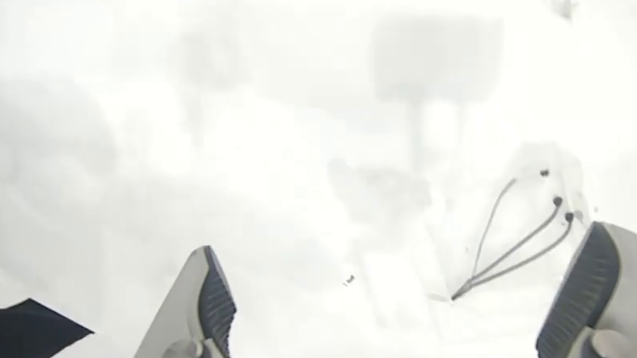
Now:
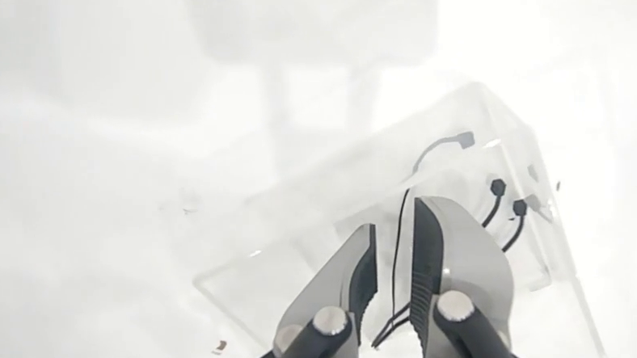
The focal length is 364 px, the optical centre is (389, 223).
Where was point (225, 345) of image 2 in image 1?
[352, 279]
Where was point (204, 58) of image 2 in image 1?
[410, 102]
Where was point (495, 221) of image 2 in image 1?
[551, 224]
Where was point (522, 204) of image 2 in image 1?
[571, 214]
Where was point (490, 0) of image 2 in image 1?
[569, 97]
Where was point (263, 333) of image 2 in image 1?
[380, 275]
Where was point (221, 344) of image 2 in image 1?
[350, 278]
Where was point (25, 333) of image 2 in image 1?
[236, 242]
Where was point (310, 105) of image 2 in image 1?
[458, 134]
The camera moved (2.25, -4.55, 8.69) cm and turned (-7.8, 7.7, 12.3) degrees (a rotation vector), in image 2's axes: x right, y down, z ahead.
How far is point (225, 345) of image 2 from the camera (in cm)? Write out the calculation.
In image 1: (352, 279)
Lens distortion: small
Corrected for the turn = (352, 279) rotated by (7.8, -7.7, -12.3) degrees = (310, 242)
Shift in y = 242 - 345 = -103 px
Pixels from centre = 242 - 223 = 19 px
Depth = (focal length × move down - pixels from centre × move ahead) / shift = (364 × (-4.55) - 19 × 8.69) / (-103) = (-1656.2 - 165.11) / (-103) = -1821.31 / (-103) = 17.7 cm
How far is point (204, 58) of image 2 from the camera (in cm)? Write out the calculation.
In image 1: (410, 102)
Lens distortion: small
Corrected for the turn = (410, 102) rotated by (7.8, -7.7, -12.3) degrees = (328, 47)
Shift in x = 328 - 204 = 124 px
Pixels from centre = 328 - 389 = -61 px
Depth = (focal length × move right - pixels from centre × move ahead) / shift = (364 × 2.25 - (-61) × 8.69) / 124 = (819 - (-530.09)) / 124 = 1349.09 / 124 = 10.9 cm
